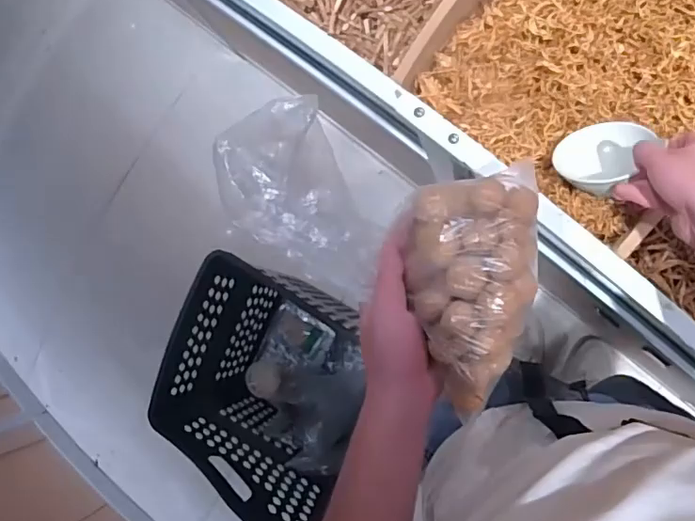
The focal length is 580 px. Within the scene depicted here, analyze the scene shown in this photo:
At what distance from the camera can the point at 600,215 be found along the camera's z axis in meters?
0.60

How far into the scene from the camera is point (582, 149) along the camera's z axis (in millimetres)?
566

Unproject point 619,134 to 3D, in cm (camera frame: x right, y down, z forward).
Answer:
(28.0, -14.3, 56.0)

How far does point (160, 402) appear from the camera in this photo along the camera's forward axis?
1.07 meters

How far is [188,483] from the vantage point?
5.078 feet

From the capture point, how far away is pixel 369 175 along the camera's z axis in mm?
1654

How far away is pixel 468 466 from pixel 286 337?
92.4 centimetres

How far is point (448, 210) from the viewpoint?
17.33 inches

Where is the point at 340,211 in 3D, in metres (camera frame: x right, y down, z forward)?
(-0.007, -0.039, 0.468)

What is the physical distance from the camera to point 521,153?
0.61m

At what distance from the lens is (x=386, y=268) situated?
460 millimetres

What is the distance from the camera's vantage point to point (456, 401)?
1.518 ft

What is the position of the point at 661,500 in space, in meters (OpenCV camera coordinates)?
(0.184, 0.146, 0.288)
